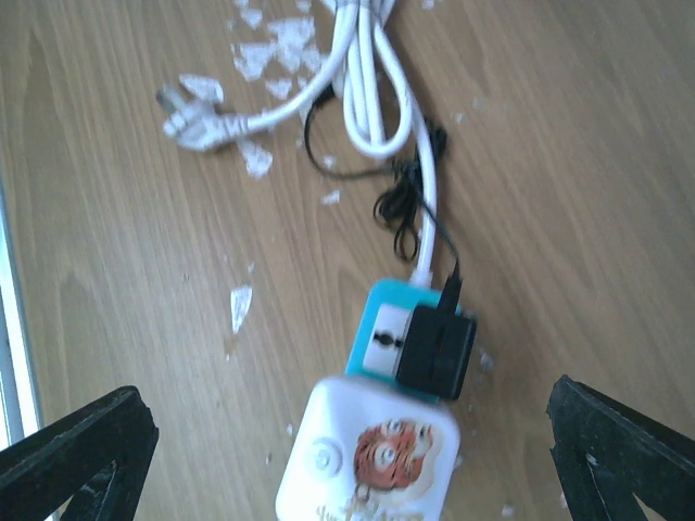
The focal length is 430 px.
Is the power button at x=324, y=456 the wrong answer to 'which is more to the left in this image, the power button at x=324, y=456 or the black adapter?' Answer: no
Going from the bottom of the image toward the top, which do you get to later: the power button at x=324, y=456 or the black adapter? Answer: the black adapter
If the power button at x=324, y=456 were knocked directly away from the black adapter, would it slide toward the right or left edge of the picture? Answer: left
